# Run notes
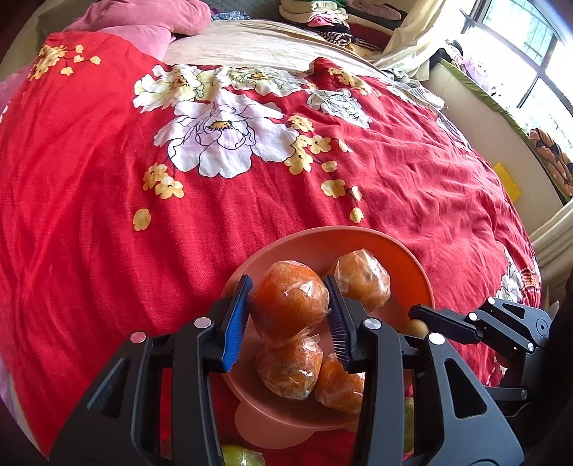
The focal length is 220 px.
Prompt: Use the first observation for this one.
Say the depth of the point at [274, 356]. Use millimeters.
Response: 102

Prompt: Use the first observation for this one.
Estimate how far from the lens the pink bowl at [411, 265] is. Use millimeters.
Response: 150

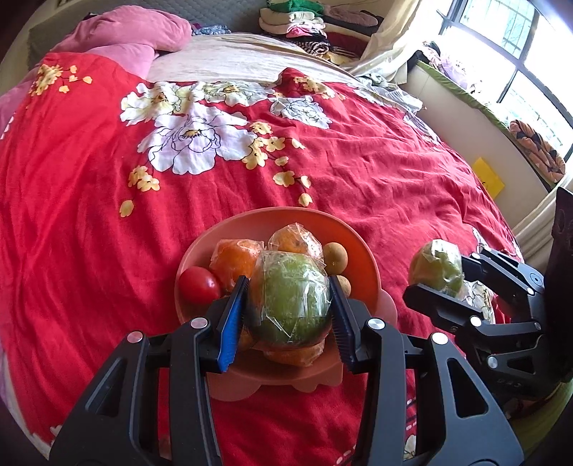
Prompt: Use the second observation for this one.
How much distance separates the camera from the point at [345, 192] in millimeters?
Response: 232

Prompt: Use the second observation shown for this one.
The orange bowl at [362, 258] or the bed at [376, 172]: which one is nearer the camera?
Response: orange bowl

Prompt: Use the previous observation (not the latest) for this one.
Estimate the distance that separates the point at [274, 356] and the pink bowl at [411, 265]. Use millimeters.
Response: 120

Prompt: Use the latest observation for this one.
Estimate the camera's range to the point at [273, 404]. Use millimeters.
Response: 115

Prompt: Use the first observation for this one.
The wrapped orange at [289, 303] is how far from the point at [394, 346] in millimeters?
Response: 47

